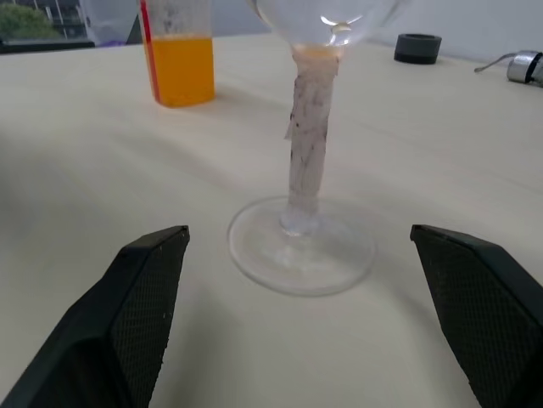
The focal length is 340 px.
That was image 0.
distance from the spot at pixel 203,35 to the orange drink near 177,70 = 40 mm.
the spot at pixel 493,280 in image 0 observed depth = 67 mm.
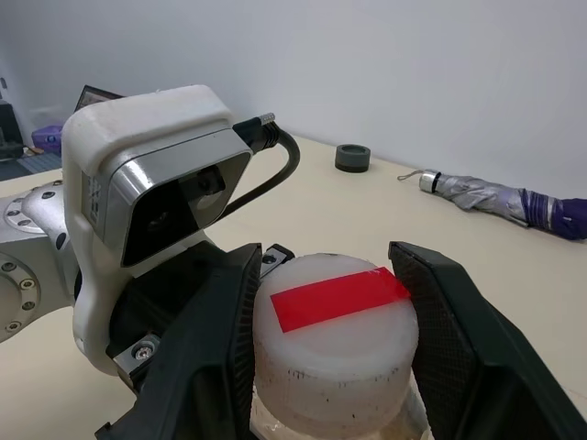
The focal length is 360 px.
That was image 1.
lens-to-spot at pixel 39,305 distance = 180 mm.
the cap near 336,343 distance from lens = 76 mm.
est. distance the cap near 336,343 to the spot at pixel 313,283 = 16 mm.
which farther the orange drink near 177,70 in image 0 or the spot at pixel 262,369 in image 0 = The orange drink near 177,70 in image 0.
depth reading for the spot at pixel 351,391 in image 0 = 96 mm.
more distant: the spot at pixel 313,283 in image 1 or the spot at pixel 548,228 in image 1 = The spot at pixel 548,228 in image 1.
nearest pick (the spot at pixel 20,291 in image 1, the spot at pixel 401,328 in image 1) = The spot at pixel 401,328 in image 1.
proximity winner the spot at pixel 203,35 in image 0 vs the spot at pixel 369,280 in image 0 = The spot at pixel 369,280 in image 0.
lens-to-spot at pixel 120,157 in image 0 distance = 225 mm.
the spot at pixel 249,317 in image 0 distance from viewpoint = 119 mm.
